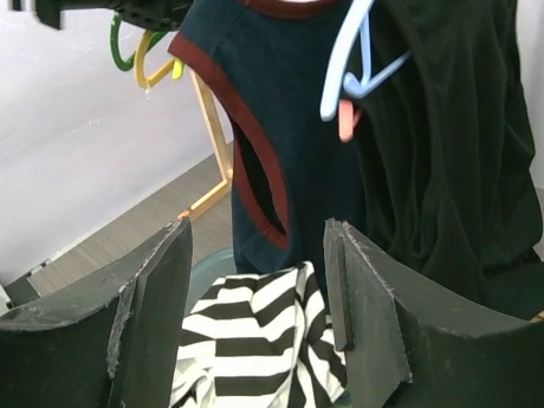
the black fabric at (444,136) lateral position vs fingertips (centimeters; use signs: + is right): 16
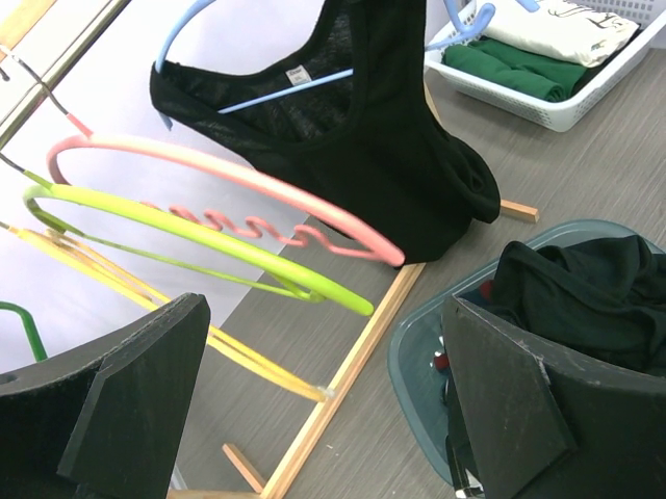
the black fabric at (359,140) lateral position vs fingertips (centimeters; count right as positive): 3
